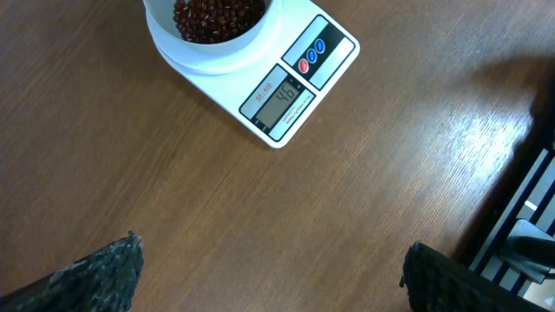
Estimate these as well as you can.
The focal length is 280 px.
[request] Estimate how far the scale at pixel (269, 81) sits to the left or right of the gripper tips. [centimeters] Use signs: + is right.
[reply] -0.9
[request] How far above or below the gripper's pointing line does the scale sit in the in-hand camera, in centimeters? Positive means down.
[reply] -1.2
[request] How far left or right of the fingertips is the display at pixel (286, 94), in centimeters? Use signs: + is right.
[reply] +0.9
